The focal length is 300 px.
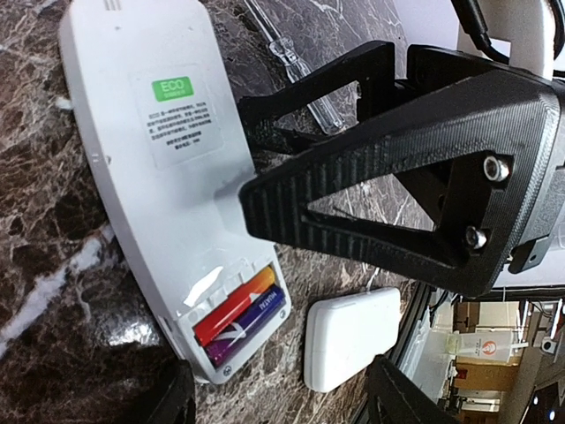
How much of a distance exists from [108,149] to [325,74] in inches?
3.57

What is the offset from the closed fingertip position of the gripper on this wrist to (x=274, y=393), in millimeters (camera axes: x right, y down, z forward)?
(-2, 38, 44)

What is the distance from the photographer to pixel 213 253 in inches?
3.76

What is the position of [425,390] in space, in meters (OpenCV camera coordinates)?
(0.280, 0.332, 0.451)

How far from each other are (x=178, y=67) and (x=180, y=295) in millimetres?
71

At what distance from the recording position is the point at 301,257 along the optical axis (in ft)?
0.530

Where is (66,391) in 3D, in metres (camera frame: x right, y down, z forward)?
(-0.062, 0.053, 0.065)

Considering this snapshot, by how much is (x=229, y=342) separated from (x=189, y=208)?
0.161 ft

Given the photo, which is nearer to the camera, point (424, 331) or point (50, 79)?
point (50, 79)

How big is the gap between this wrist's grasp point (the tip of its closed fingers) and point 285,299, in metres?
0.039

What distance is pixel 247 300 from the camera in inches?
4.27

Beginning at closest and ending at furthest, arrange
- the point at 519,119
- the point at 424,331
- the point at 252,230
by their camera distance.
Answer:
the point at 519,119, the point at 252,230, the point at 424,331

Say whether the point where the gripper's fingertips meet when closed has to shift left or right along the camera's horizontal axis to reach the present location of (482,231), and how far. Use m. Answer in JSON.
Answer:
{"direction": "right", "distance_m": 0.055}

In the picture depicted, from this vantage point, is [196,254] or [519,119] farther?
[196,254]

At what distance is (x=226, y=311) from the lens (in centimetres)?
9.9

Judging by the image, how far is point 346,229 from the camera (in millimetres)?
77

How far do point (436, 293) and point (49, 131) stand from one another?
541 mm

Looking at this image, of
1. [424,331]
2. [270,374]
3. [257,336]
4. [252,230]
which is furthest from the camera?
[424,331]

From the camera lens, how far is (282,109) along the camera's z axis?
0.406 feet

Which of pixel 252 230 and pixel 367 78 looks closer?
pixel 252 230

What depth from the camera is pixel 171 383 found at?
7.2 cm

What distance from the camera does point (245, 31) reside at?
5.45 inches

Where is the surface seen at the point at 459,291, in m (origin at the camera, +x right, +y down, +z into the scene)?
(0.056, 0.024, 0.079)

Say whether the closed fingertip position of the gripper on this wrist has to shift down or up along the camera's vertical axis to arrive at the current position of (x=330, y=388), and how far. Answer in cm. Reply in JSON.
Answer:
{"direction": "down", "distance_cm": 4.4}

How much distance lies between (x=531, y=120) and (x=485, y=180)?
0.066 feet

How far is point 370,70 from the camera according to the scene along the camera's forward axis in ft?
0.388

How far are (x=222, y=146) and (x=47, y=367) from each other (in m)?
0.090
